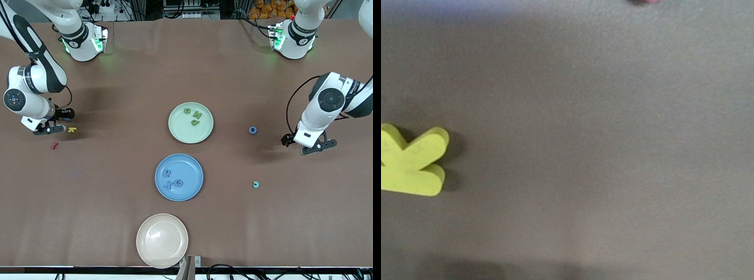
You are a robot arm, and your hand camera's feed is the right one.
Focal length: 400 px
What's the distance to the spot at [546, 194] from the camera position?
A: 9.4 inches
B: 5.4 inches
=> B
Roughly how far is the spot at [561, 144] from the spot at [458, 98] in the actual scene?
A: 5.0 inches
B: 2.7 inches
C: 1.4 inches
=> C
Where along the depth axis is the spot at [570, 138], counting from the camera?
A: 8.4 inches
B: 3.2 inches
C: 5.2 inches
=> C
